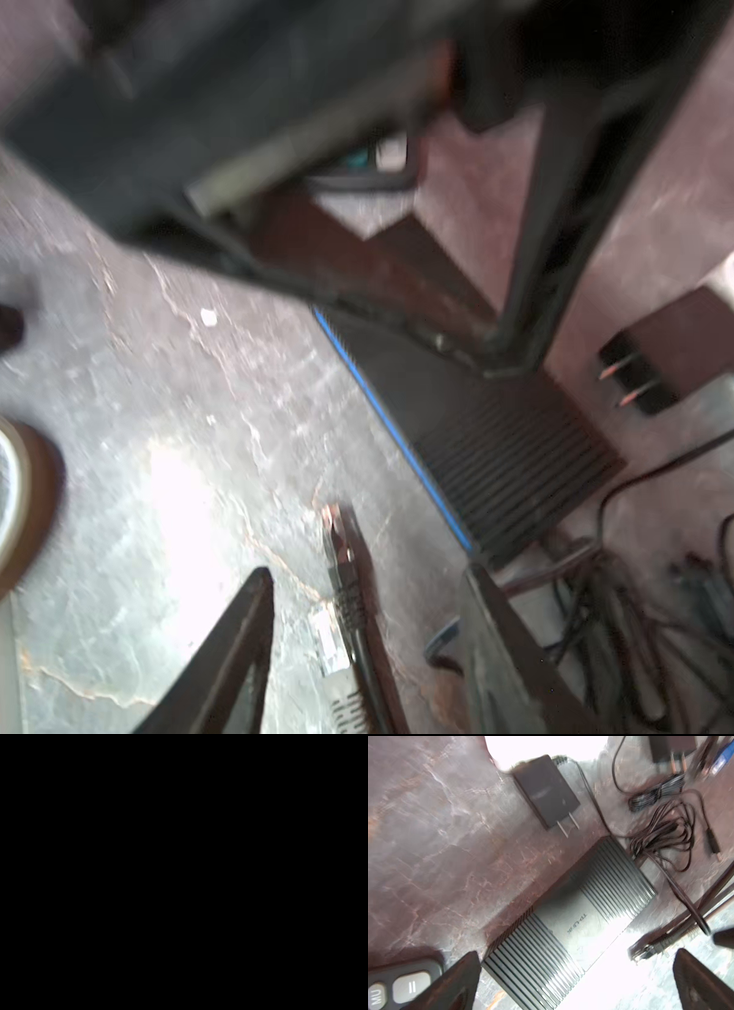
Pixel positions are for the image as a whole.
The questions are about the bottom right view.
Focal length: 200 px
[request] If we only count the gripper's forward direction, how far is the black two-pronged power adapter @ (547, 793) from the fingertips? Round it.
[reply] Around 10 centimetres
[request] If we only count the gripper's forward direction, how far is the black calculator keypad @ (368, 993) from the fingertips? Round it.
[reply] Around 2 centimetres
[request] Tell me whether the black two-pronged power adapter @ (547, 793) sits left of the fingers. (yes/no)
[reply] Yes
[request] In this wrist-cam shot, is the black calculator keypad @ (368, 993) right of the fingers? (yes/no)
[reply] No
